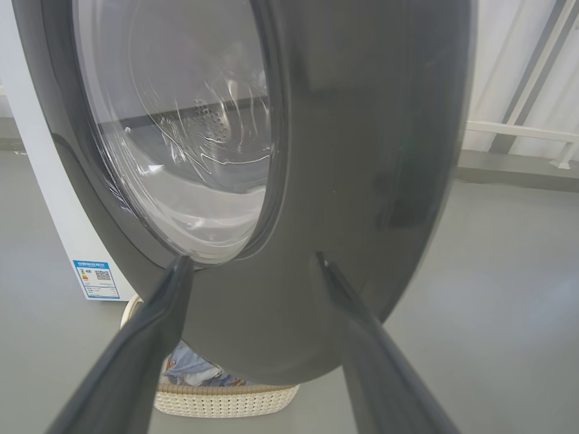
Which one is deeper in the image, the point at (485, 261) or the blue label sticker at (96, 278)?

The point at (485, 261) is further away.

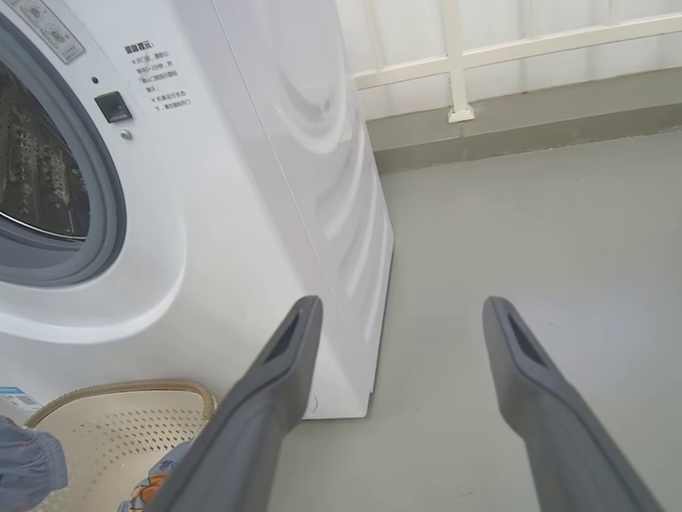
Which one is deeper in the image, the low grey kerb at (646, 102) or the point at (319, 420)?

The low grey kerb at (646, 102) is further away.

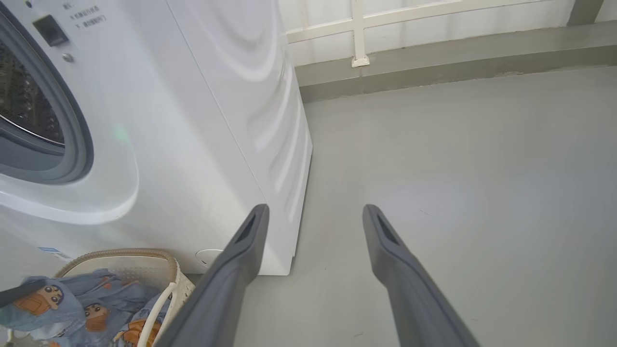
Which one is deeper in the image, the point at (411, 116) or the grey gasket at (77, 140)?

The point at (411, 116) is further away.

